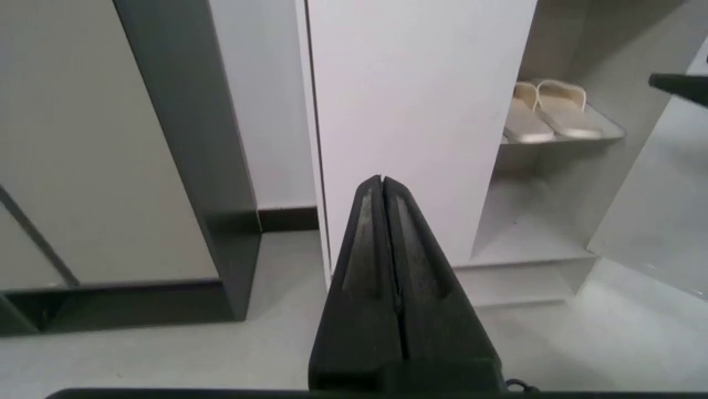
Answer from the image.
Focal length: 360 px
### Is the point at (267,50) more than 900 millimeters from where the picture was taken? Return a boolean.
false

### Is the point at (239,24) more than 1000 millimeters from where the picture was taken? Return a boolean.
false

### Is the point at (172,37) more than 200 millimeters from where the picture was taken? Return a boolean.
true

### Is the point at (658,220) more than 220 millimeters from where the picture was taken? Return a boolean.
true

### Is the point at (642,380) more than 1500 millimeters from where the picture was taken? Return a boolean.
false

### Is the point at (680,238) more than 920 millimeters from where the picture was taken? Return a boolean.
false

